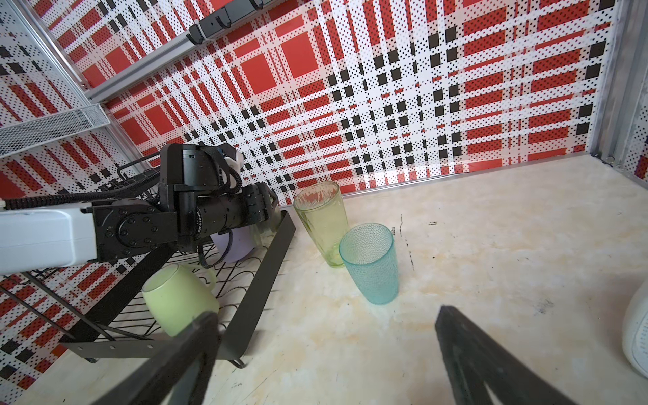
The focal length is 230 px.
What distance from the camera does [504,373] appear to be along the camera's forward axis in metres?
0.063

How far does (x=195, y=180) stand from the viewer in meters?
0.318

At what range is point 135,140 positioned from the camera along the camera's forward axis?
744mm

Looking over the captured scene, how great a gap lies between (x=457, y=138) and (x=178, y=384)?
2.059 ft

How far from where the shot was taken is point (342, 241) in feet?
1.125

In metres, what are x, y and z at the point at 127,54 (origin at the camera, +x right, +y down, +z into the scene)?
(-0.522, -0.353, 0.591)

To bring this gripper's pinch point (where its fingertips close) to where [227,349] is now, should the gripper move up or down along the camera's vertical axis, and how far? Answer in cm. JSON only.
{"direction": "down", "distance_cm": 14.1}

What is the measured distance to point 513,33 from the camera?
42.2cm

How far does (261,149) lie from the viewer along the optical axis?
0.682 m

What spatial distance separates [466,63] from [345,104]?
261 millimetres

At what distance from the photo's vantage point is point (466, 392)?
8.0 cm

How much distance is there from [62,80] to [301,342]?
0.913 meters

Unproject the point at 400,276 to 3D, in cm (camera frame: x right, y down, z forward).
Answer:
(12.4, 12.1, 38.1)

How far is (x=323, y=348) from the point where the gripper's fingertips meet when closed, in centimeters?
27.5

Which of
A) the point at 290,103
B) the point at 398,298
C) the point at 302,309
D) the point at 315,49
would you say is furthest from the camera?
the point at 290,103

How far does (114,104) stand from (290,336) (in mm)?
816

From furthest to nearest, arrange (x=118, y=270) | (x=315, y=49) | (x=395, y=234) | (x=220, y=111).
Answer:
1. (x=118, y=270)
2. (x=220, y=111)
3. (x=315, y=49)
4. (x=395, y=234)

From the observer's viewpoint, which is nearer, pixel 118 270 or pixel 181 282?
pixel 181 282

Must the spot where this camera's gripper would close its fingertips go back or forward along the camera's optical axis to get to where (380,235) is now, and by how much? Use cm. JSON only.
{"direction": "forward", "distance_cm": 24.3}

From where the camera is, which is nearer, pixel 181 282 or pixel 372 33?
pixel 181 282

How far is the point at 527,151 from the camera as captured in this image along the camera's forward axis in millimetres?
513

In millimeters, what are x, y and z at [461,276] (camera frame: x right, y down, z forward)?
(205, 109, 343)

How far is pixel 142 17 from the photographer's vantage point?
536mm

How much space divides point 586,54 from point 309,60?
0.528m

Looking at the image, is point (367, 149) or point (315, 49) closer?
point (315, 49)

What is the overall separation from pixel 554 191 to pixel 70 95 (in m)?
1.194

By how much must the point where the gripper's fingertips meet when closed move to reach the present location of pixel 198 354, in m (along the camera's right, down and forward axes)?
(-0.048, 0.002, -0.012)
